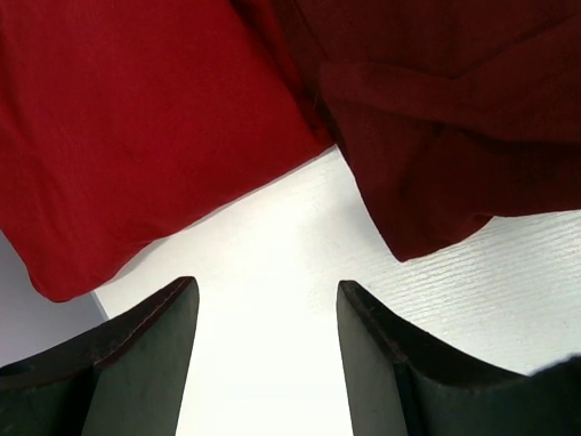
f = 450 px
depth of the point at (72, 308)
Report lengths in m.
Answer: I'd estimate 0.385 meters.
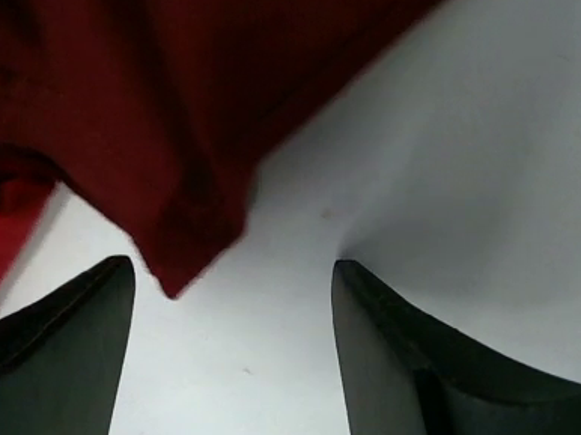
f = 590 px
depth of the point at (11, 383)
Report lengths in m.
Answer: I'd estimate 0.075 meters.
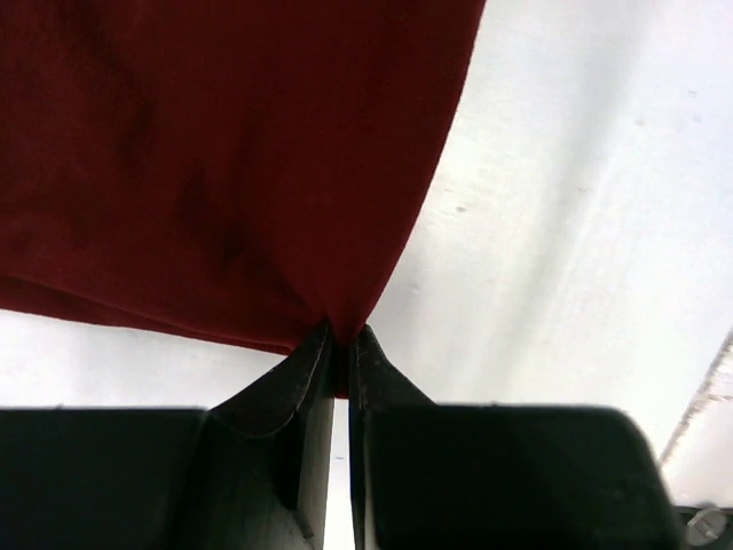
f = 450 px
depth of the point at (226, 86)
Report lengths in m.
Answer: I'd estimate 0.137 meters.
